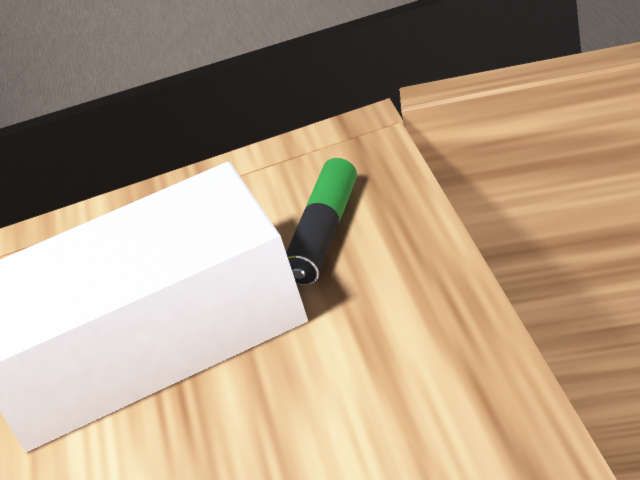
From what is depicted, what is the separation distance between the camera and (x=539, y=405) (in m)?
0.251

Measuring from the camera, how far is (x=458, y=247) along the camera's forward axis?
29.9 centimetres

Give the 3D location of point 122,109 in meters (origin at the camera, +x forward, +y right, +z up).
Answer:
(1.270, -0.225, 0.149)

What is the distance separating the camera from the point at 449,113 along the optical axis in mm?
358

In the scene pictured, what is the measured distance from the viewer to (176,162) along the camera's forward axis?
52.16 inches

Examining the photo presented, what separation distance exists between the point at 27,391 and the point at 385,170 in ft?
0.412

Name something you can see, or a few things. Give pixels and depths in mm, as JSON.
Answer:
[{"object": "block", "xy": [138, 303], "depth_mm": 265}]

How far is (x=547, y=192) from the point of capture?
37.7 centimetres

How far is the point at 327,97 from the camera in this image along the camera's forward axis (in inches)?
51.65

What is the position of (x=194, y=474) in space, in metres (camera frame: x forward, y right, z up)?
(0.259, -0.029, -0.055)

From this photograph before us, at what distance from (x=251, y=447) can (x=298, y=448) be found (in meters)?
0.012

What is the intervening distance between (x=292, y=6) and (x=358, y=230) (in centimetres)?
331.1

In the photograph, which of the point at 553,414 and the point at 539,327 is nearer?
the point at 553,414

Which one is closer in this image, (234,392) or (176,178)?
(234,392)

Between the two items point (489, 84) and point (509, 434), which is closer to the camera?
point (509, 434)

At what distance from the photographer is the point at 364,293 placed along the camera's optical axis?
29.3cm

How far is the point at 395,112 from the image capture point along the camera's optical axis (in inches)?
14.00

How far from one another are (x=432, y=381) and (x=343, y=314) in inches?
1.39
